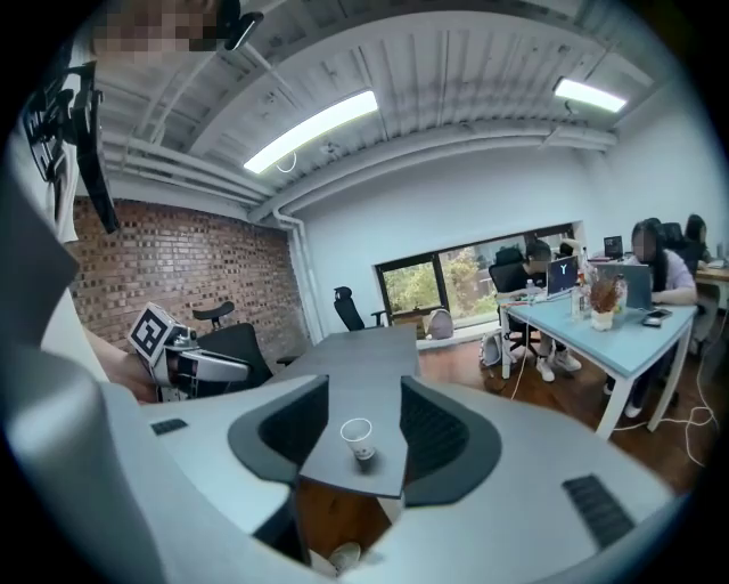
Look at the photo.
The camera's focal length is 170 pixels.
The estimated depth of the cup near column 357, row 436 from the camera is 35.6 cm.
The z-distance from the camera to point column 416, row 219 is 221.7 cm.
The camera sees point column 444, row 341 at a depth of 220.8 cm.
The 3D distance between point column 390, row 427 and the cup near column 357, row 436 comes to 11.5 cm.
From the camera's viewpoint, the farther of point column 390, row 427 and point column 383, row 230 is point column 383, row 230.
